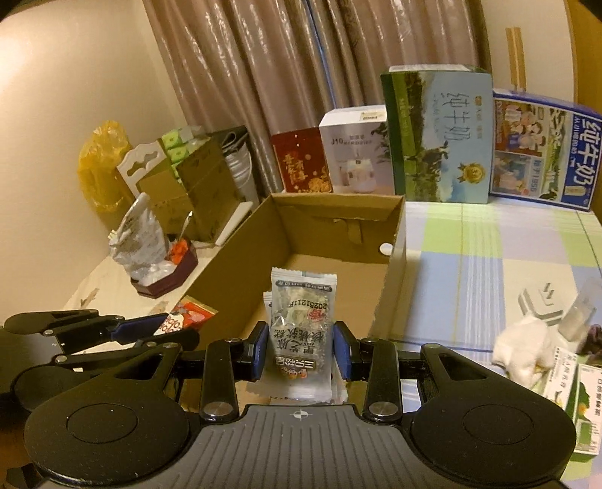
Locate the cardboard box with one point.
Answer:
[395, 271]

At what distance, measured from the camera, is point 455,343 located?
0.315 meters

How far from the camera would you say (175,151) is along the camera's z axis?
1.277 metres

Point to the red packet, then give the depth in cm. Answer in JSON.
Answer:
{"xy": [188, 314], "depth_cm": 21.0}

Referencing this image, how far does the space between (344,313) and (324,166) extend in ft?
1.108

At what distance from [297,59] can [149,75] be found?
105.4 cm

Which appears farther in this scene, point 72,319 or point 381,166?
point 381,166

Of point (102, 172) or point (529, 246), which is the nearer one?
point (529, 246)

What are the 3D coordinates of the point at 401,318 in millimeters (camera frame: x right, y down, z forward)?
(140, 81, 369)

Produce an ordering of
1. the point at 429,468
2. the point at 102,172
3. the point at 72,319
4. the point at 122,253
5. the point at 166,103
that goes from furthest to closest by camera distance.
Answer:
the point at 166,103, the point at 102,172, the point at 122,253, the point at 72,319, the point at 429,468

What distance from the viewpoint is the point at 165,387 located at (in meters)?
0.064

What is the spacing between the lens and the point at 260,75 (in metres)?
1.293

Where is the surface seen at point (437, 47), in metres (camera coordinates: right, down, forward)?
(0.653, -1.009, 0.931)

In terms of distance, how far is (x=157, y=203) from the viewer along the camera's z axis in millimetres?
1118

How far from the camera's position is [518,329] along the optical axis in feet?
0.873

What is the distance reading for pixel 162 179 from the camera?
105.7cm

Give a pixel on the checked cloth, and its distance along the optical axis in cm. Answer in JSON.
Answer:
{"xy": [489, 263], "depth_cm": 38.5}

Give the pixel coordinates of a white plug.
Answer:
(542, 305)

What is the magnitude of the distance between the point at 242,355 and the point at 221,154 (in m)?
1.414

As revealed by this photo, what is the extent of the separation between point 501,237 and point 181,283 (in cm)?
101.8

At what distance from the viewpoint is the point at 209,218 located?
122.5 centimetres
